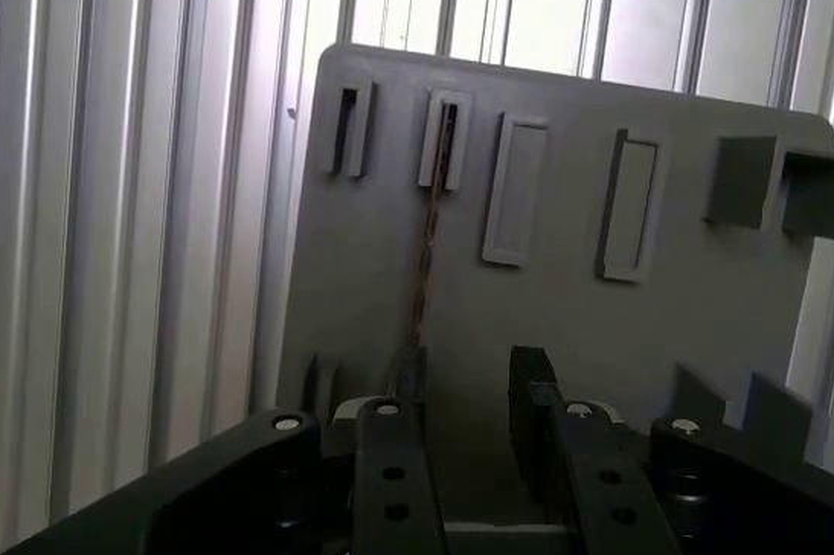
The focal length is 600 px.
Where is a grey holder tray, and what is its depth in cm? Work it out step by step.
Position in the image: (628, 229)
Edges: (294, 264), (791, 340)
Span in pixels = √((791 − 294)² + (340 − 264)²) = 503 px
Physical span ≈ 20.4 cm
Distance = focal length × physical span / span in pixels = 600 × 20.4 / 503 = 24.3 cm
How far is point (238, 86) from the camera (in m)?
0.24
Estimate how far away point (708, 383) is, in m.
0.23
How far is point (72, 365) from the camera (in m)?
0.25
